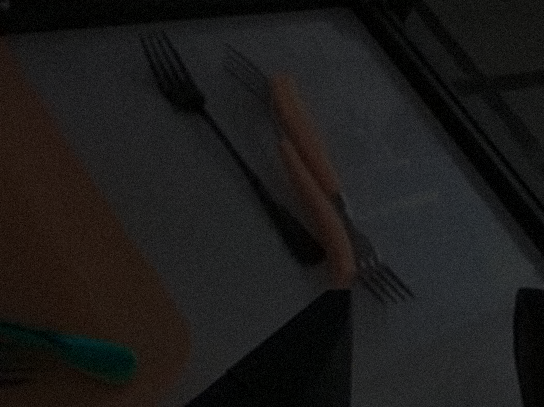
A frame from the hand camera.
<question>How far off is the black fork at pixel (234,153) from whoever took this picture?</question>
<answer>459 millimetres</answer>
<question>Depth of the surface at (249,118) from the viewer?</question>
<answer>485 millimetres</answer>
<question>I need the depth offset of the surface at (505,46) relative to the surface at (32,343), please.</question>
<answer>1930 millimetres</answer>
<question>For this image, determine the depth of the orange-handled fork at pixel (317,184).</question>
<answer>448 millimetres</answer>
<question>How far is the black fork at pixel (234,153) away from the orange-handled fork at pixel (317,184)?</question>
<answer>59 millimetres</answer>
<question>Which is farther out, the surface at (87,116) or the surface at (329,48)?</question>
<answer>the surface at (329,48)</answer>
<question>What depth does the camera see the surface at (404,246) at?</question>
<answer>439 millimetres</answer>
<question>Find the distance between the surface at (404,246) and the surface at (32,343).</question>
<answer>225 millimetres</answer>
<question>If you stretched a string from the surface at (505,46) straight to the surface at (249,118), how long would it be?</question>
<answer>2031 millimetres</answer>
